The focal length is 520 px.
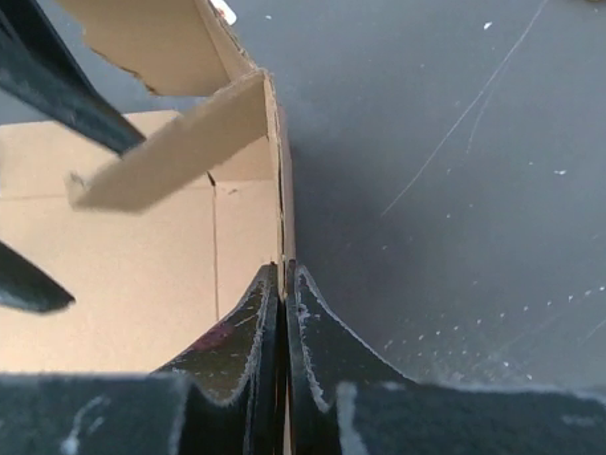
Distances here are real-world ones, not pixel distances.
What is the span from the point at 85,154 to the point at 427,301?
26.9 cm

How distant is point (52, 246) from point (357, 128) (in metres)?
0.236

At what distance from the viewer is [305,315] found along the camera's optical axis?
0.348 ft

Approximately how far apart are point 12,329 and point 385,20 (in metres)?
0.351

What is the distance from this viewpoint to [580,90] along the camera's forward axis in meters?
0.340

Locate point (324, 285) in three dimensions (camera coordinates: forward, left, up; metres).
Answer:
(0.366, -0.015, -0.041)

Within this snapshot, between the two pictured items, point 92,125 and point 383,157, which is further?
point 383,157

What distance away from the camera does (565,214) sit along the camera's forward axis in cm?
33.7

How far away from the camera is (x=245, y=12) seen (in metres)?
0.395

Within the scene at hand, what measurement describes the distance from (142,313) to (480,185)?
247 mm

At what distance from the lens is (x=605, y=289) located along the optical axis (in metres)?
0.329

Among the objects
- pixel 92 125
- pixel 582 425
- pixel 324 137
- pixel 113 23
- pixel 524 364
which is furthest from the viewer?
pixel 324 137

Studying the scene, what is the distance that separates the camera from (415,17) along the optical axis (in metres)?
0.367

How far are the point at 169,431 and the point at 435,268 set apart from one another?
335 mm

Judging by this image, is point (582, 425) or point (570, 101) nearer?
point (582, 425)

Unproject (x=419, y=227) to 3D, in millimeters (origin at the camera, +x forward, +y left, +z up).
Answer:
(356, -79, 0)

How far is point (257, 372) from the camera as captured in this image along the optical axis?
8.0 cm

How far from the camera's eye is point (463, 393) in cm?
3.4

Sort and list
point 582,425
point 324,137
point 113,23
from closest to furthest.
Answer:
point 582,425 → point 113,23 → point 324,137

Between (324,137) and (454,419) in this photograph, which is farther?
(324,137)

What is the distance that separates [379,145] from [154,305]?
193mm

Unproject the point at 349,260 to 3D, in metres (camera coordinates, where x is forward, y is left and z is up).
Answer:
(0.364, -0.032, -0.023)

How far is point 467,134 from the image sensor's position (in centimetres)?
35.3
